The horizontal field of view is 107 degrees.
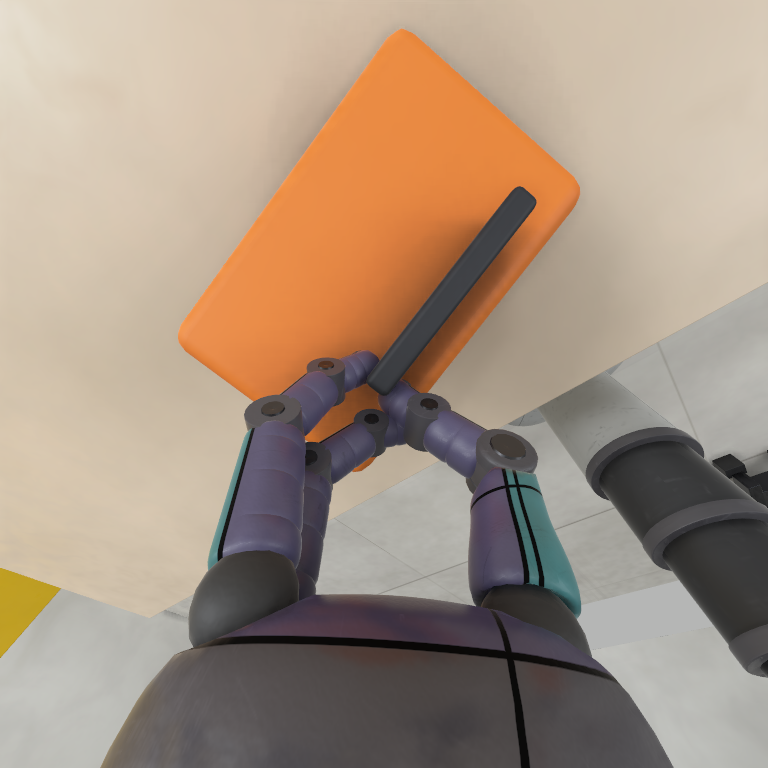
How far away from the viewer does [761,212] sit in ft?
0.472

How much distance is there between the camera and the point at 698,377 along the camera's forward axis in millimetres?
1023

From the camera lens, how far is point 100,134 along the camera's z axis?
13.6cm

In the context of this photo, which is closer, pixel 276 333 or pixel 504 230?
pixel 504 230

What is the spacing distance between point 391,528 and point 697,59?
1749 millimetres

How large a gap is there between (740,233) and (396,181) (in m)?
0.191

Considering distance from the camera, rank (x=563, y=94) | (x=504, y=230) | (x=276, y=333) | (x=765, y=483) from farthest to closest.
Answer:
(x=765, y=483) → (x=563, y=94) → (x=276, y=333) → (x=504, y=230)

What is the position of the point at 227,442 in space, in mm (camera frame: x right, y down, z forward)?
(-134, 50, 242)

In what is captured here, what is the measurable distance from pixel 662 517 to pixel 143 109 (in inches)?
22.73

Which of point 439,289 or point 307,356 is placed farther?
point 307,356

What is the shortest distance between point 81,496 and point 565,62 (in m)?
0.490

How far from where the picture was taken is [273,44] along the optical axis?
0.388ft

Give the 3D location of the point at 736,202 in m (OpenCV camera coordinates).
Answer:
(0.177, -0.091, 0.142)

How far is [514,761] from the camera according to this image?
0.84 inches

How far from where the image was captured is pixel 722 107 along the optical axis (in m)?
0.124

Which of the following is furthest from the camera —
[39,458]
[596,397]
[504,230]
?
[596,397]

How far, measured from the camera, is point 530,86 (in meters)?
0.122

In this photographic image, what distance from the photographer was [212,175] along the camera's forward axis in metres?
0.143

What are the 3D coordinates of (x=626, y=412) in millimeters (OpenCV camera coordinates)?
(383, 45, 446)

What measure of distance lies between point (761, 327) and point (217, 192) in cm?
152.6

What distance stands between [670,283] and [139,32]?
0.285 meters

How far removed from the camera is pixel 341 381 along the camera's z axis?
7.9 centimetres

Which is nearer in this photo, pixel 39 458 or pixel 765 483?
pixel 39 458
